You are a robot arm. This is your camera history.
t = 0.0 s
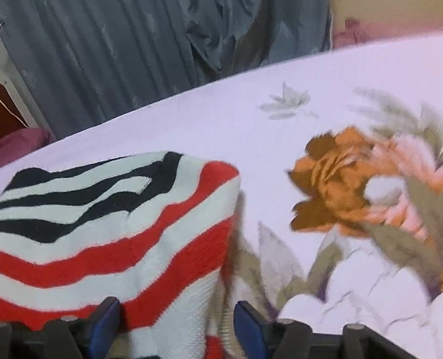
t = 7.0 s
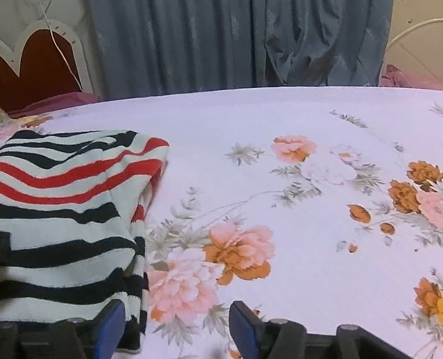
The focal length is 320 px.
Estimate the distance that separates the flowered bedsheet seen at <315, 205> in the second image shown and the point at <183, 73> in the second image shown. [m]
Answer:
Roughly 1.37 meters in a straight line.
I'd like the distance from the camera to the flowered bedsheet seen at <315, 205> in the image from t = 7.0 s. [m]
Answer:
Estimated at 0.28 meters.
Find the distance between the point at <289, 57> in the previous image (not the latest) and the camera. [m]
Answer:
Depth: 1.22 meters.
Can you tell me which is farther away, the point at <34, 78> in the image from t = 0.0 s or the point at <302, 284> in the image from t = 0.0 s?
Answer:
The point at <34, 78> in the image from t = 0.0 s sits farther back.
